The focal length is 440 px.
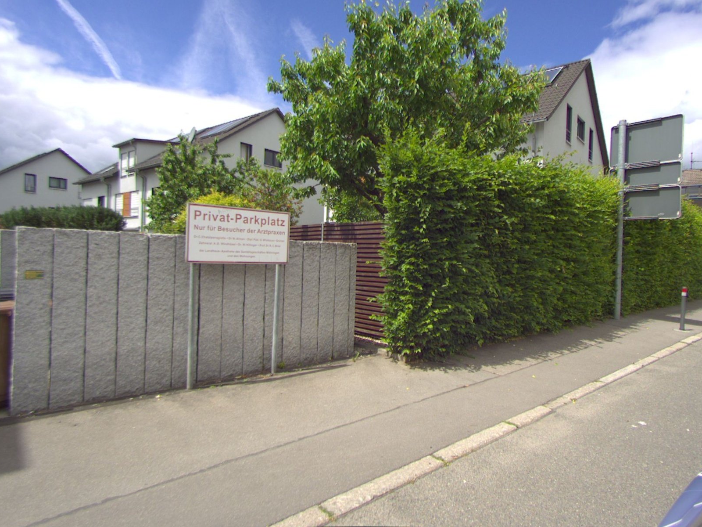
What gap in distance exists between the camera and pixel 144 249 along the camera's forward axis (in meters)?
4.47

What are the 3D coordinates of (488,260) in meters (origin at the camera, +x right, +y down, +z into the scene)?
(2.01, -0.05, 6.30)

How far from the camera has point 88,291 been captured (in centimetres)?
420

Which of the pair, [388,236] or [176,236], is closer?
[176,236]

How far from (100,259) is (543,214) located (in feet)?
21.2

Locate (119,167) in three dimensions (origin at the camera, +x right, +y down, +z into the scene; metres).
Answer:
(-16.68, -6.69, 31.78)

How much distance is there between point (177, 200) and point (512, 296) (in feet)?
56.4

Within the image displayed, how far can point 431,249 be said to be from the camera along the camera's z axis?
5772 mm

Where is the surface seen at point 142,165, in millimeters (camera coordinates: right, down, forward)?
(-13324, -6010, 28156)

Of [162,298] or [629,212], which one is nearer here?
[162,298]

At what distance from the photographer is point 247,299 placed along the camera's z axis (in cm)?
517

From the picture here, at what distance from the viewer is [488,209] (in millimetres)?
6418

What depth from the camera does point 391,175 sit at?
573 cm

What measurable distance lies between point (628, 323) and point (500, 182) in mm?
5520

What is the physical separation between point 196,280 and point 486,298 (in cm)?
413

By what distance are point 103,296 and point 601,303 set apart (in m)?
9.82

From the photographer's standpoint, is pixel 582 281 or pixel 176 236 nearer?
pixel 176 236

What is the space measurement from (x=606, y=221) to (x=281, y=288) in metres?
7.47

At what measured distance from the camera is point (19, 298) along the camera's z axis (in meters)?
3.84

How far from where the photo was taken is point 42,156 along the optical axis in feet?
138

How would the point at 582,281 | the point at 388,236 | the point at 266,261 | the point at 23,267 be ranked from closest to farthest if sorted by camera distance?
the point at 23,267 → the point at 266,261 → the point at 388,236 → the point at 582,281

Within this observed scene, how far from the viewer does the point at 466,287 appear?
20.4 ft

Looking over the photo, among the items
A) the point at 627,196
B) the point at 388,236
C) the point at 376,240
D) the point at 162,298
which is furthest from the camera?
the point at 627,196
